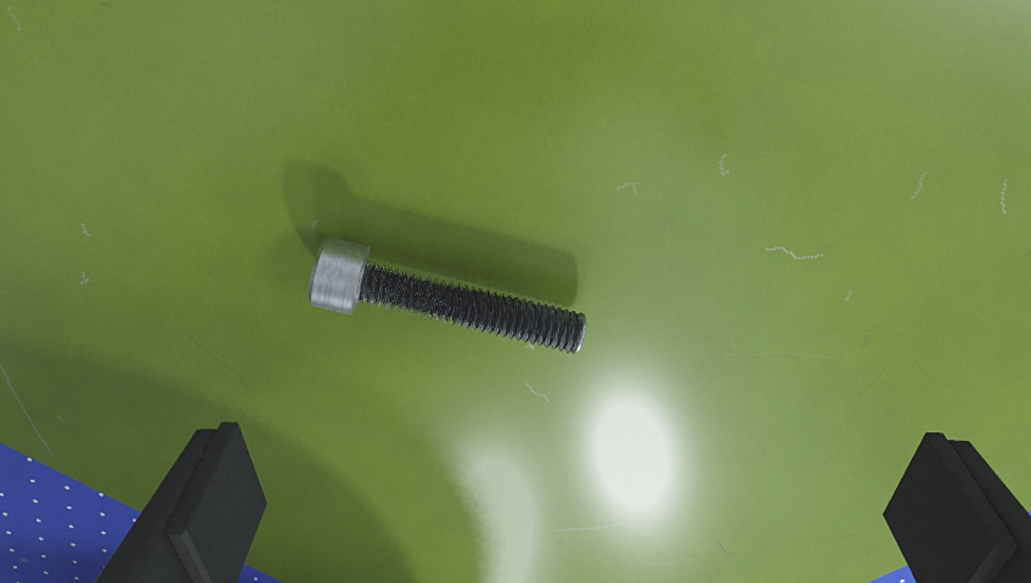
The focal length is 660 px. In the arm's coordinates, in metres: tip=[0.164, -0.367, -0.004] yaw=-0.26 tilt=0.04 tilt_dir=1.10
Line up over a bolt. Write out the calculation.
Bolt: at (356, 281)
Going straight down, the gripper lands at: (557, 237)
Offset right in the picture ≈ -0.042 m
Offset up in the picture ≈ -0.003 m
Picture right, in the arm's axes = (cos(yaw), sin(yaw)) = (cos(-0.26), sin(-0.26)) = (0.966, -0.257)
Picture up, in the arm's axes = (-sin(yaw), cos(yaw)) = (0.257, 0.966)
Move = offset right × picture right + offset up × picture up = -0.042 × (0.966, -0.257) + (-0.003) × (0.257, 0.966) = (-0.041, 0.008) m
Target = tip + move = (0.164, -0.367) + (-0.041, 0.008) = (0.123, -0.359) m
Length of the move = √((-0.041)² + 0.008²) = 0.042 m
Lined up already (within 0.02 m)? 0.042 ≥ 0.02, so no
